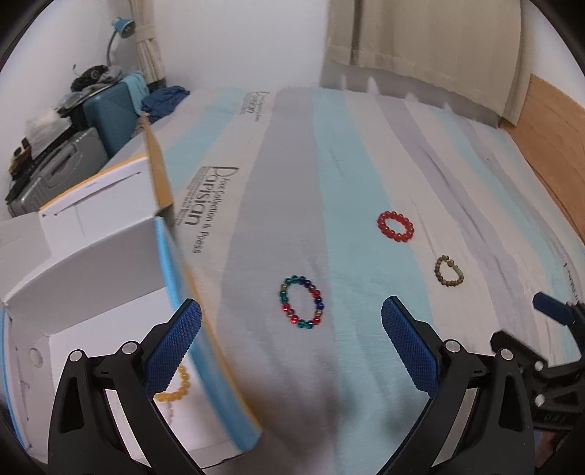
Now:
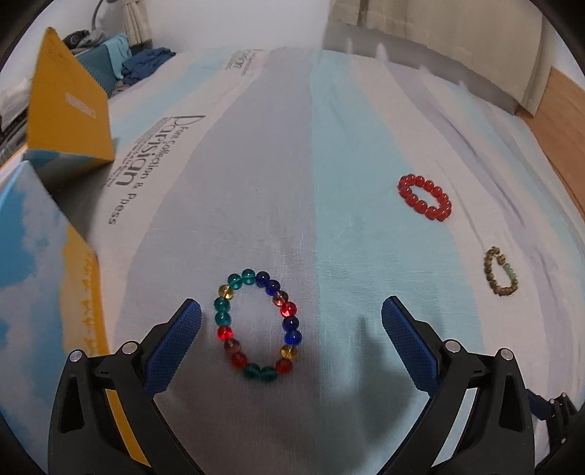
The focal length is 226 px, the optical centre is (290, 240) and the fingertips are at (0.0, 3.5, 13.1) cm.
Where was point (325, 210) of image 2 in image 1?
[333, 240]
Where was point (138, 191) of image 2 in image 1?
[209, 230]
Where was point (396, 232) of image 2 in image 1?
[374, 251]
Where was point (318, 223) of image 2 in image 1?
[329, 249]
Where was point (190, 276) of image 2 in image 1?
[262, 282]
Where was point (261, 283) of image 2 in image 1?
[302, 282]
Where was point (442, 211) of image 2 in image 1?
[406, 235]
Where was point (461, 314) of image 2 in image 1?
[419, 303]
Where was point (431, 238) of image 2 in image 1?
[398, 254]
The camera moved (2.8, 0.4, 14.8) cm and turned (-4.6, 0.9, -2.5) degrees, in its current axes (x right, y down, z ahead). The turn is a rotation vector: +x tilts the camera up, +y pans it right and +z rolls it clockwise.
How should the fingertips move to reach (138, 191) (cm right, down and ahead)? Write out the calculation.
In image 1: (209, 230)
Lens distortion: too large to triangulate
Depth ≈ 20.1 cm
Right of the camera ≈ -16.6 cm
Down from the camera ≈ -5.3 cm
Offset = (right, down, depth) - fingertips = (-16.6, -5.3, 20.1) - (0.0, 3.5, 13.1) = (-16.6, -8.8, 7.0) cm
Between the fingers? no
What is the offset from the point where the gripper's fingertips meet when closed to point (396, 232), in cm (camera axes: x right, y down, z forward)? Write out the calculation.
In image 1: (374, 251)
Lens distortion: too large to triangulate
Depth ≈ 18.8 cm
Right of the camera ≈ 9.6 cm
Down from the camera ≈ -0.6 cm
Offset = (right, down, depth) - fingertips = (9.6, -0.6, 18.8) - (0.0, 3.5, 13.1) = (9.6, -4.1, 5.7) cm
Between the fingers? no
